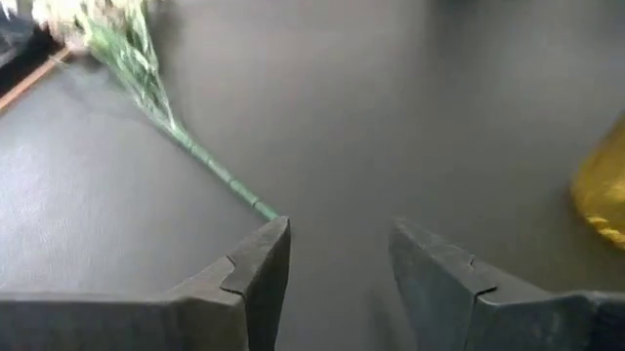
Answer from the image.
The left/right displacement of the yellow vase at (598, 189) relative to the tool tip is 111 millimetres to the right.
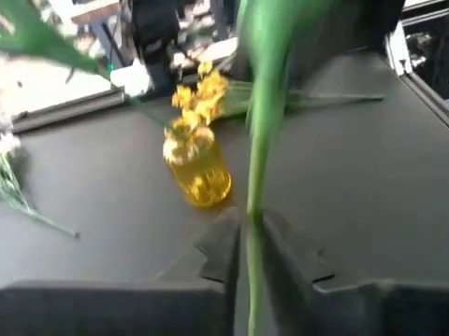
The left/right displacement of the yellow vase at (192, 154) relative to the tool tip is 44 millimetres to the left.
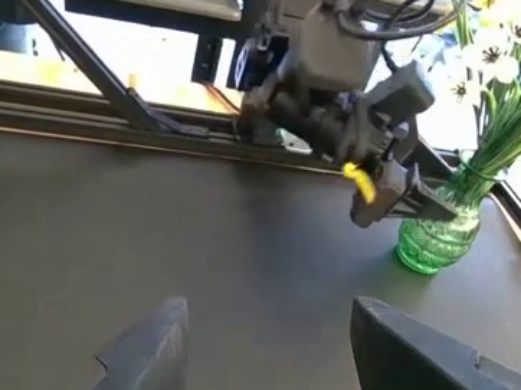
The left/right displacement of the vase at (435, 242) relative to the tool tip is 195 millimetres to the right.
